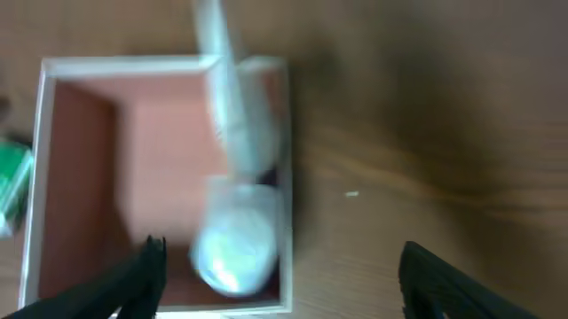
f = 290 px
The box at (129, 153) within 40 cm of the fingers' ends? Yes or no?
yes
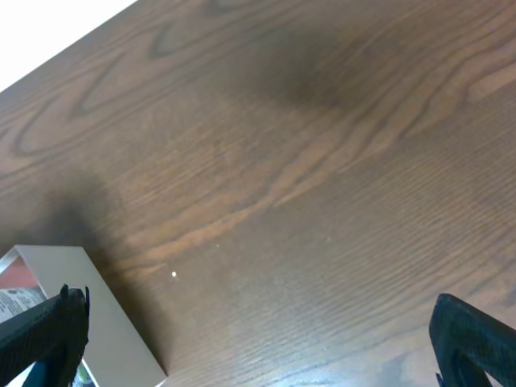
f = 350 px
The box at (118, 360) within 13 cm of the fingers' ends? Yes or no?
no
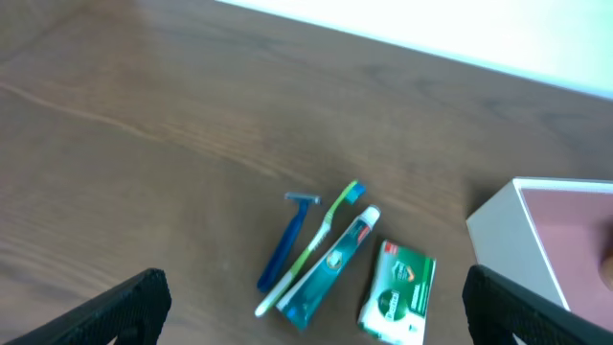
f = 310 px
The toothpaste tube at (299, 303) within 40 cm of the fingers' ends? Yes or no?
yes
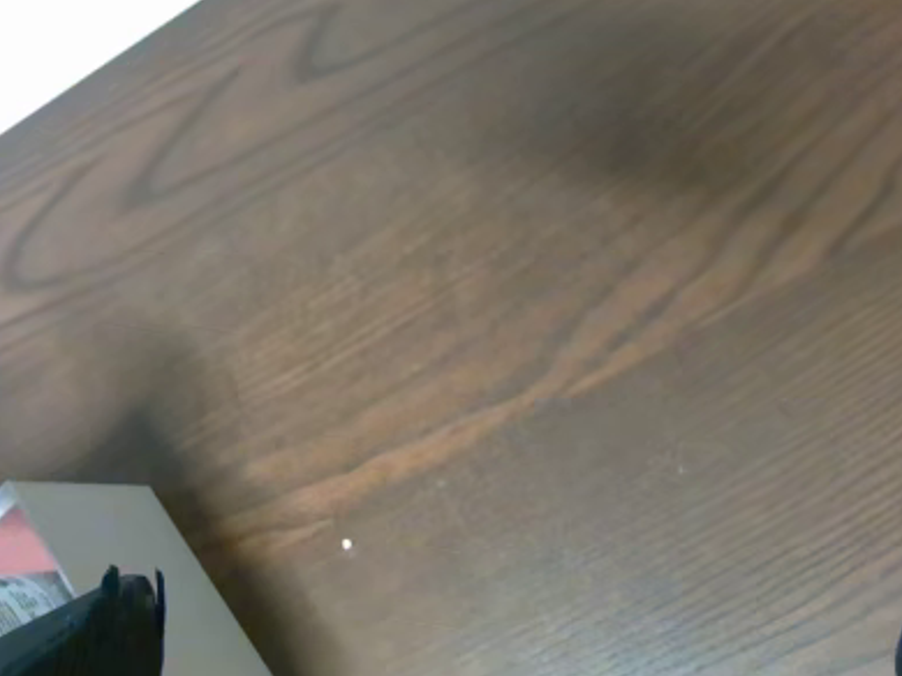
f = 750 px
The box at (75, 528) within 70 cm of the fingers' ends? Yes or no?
yes
